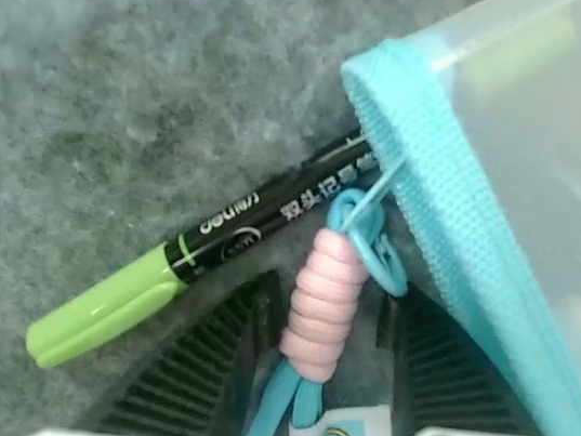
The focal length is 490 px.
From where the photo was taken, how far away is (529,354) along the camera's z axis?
0.350ft

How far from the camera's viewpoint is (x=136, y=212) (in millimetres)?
123

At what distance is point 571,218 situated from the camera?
117 millimetres

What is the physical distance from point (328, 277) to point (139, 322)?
0.164 ft

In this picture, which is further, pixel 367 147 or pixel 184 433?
pixel 367 147

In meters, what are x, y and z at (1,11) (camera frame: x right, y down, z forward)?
(-0.067, -0.048, 0.116)

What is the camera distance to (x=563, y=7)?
0.108 meters

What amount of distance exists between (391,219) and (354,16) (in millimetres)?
51

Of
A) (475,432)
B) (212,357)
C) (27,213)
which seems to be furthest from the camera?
(27,213)

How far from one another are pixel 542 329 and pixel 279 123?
77 mm

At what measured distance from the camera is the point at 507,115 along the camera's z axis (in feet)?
0.371

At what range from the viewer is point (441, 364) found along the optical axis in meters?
0.097

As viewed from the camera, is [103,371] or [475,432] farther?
[103,371]

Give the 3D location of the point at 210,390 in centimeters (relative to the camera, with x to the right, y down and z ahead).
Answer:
(-1.5, 3.2, 9.3)

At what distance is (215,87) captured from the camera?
0.117 m

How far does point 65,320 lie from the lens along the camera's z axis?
119mm

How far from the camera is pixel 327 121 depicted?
0.117m

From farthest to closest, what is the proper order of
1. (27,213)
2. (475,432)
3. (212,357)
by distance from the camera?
1. (27,213)
2. (212,357)
3. (475,432)

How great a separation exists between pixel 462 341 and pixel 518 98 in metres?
0.058

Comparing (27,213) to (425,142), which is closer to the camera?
(425,142)

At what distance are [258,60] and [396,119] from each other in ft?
0.124

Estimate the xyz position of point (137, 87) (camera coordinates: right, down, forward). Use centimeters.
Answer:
(-3.6, -3.1, 11.8)
